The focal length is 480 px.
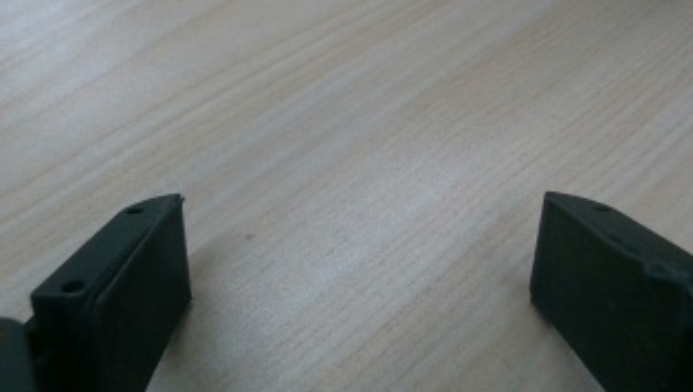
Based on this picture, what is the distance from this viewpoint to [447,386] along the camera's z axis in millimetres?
103

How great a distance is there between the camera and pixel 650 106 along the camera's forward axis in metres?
0.142

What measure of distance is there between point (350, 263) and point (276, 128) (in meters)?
0.043

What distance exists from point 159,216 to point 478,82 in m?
0.101

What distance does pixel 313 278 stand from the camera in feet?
0.367

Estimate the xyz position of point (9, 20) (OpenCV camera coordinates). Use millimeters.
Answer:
(-105, -55, 143)

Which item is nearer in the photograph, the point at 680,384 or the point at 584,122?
the point at 680,384

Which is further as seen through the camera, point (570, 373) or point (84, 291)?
point (570, 373)

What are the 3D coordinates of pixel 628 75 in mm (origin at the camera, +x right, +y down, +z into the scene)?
(85, -36, 147)

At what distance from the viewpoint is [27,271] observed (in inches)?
4.25

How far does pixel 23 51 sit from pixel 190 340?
0.103m

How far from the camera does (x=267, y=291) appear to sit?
110 mm

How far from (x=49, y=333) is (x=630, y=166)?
5.45 inches

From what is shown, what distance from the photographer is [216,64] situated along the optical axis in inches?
5.49

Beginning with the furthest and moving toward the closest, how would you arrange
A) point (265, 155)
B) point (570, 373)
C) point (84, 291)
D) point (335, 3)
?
point (335, 3)
point (265, 155)
point (570, 373)
point (84, 291)

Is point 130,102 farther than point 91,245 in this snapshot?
Yes

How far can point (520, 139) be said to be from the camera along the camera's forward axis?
13.4 cm

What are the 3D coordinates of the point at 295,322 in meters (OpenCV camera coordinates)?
(-0.011, 0.028, 0.107)

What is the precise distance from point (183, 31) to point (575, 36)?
123mm

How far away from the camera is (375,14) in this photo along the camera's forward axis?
15.3 centimetres

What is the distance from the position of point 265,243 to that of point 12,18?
4.40 inches

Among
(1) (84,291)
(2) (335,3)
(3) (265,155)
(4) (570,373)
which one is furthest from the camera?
(2) (335,3)

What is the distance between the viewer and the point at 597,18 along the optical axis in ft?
0.518
